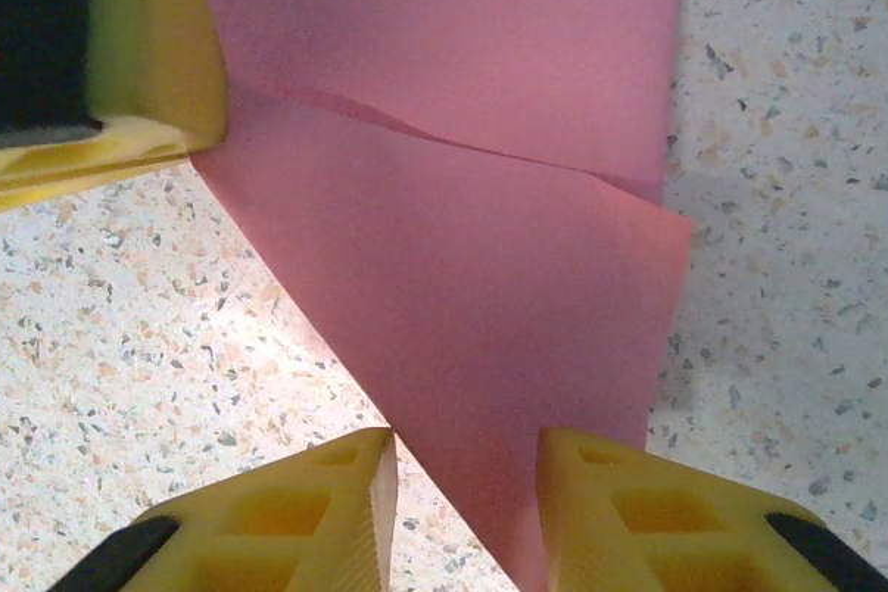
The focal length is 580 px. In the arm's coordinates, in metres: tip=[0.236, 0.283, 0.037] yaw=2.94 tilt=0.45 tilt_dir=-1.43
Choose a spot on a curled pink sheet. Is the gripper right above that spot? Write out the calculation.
Curled pink sheet: pixel (492, 286)
Spot straight below the gripper: (484, 410)
Offset right in the picture ~ 0.002 m
Offset up in the picture ~ 0.026 m
Picture right, in the arm's axes = (cos(yaw), sin(yaw)) = (cos(2.94), sin(2.94)) = (-0.980, 0.200)
Picture up, in the arm's axes = (-sin(yaw), cos(yaw)) = (-0.200, -0.980)
Move = offset right * picture right + offset up * picture up = 0.002 * (-0.980, 0.200) + 0.026 * (-0.200, -0.980) = (-0.007, -0.025) m
New position = tip + move = (0.236, 0.283) + (-0.007, -0.025) = (0.229, 0.258) m
Distance to move = sqrt((-0.007)**2 + (-0.025)**2) = 0.026 m
Lined up (within 0.02 m)? 0.026 >= 0.02, so no
